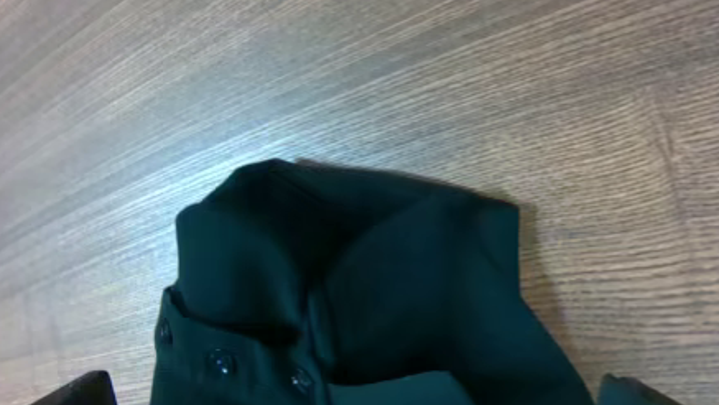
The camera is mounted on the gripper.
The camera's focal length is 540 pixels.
[request] The point at 696,366 — depth?
[reply] Around 20 cm
[request] The point at 306,58 — depth?
[reply] Around 31 cm
[request] The point at 716,129 — depth?
[reply] Around 20 cm
[request] The point at 398,93 — depth?
[reply] Around 27 cm
